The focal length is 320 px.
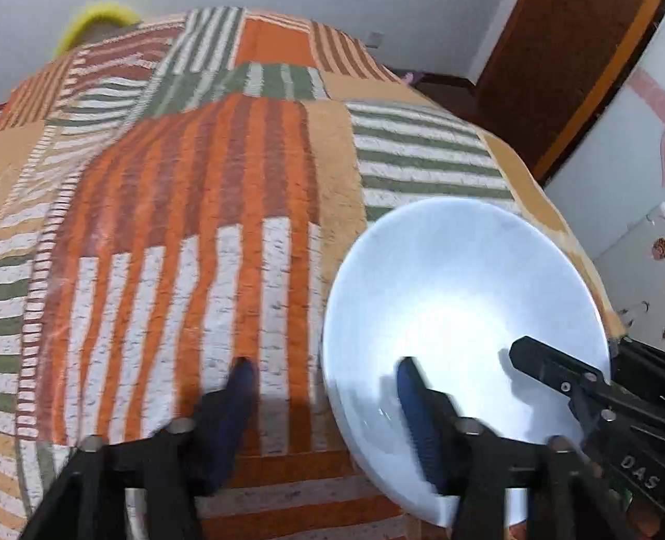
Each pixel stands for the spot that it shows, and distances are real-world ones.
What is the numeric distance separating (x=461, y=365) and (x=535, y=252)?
0.233 ft

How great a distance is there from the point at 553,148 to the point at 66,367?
136.9 cm

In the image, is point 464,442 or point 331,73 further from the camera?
point 331,73

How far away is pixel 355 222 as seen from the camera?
18.2 centimetres

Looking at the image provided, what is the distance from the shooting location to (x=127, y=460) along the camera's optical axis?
2.27 inches

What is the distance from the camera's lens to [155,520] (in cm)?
4.0

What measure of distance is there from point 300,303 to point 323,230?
0.141 ft

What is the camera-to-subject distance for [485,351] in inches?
5.97

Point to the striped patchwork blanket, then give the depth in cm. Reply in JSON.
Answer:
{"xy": [202, 270], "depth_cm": 14.0}

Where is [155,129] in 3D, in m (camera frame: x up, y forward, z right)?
(0.121, 0.222, -0.149)

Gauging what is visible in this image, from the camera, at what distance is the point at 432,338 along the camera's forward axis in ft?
0.492

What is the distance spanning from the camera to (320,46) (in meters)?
0.424

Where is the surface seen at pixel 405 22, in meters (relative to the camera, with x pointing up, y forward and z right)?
(1.302, 1.267, 0.384)

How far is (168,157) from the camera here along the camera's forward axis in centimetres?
17.9

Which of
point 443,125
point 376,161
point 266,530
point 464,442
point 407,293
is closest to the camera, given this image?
point 464,442

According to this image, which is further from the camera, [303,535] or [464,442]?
[303,535]

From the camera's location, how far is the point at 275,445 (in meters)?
0.115

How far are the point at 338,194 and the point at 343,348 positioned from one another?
0.103m
